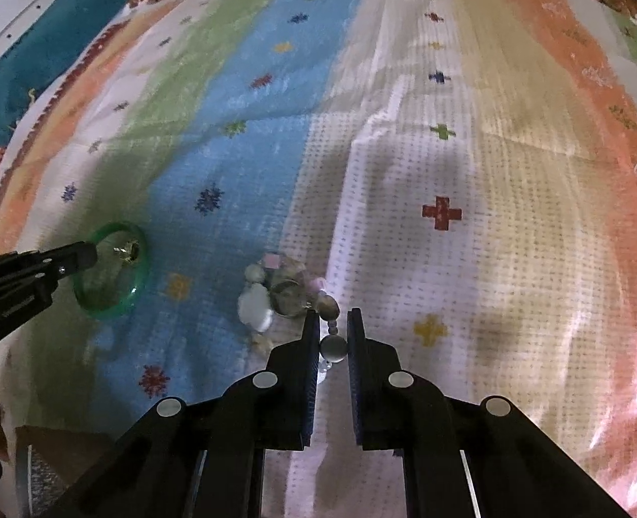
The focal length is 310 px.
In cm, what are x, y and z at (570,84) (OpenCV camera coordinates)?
(20.9, -14.5, 16.5)

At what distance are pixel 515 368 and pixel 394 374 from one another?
0.08 metres

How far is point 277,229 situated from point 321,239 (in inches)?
1.03

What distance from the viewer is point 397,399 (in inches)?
2.74

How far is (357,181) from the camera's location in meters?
0.17

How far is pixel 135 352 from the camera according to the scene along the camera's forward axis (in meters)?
0.16

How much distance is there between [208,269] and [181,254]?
0.03m

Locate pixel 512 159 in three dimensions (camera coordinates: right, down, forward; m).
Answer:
(0.113, -0.058, 0.150)

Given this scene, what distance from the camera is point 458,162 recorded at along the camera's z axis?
0.514 ft

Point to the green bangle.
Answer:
(135, 281)

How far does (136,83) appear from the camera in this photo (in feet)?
0.91

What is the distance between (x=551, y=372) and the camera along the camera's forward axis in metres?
0.11

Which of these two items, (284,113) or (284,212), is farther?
(284,113)

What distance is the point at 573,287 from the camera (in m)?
0.12

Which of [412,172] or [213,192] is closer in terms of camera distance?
[412,172]

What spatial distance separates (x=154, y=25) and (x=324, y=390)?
1.842 feet

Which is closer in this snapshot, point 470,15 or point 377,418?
point 377,418

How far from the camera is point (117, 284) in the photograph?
7.13 inches
